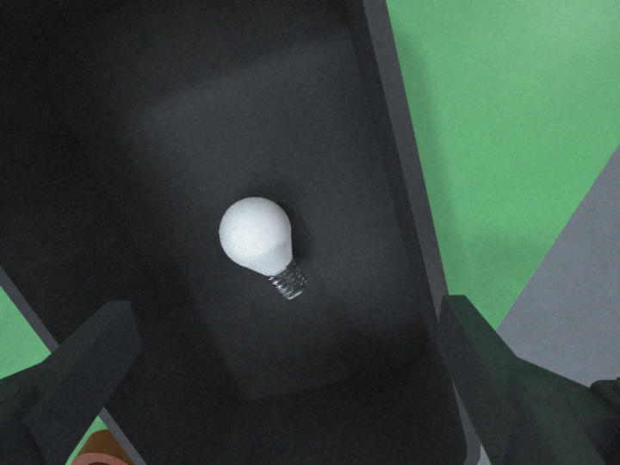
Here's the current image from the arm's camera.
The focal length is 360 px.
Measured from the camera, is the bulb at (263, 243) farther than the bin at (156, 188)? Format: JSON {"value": false}
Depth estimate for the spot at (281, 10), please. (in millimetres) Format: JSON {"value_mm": 156}
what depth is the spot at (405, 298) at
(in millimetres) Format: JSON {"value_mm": 210}
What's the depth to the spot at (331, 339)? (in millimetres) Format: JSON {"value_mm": 225}
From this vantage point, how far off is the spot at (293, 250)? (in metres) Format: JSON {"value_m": 0.202}
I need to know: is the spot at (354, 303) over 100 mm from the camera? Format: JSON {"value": true}
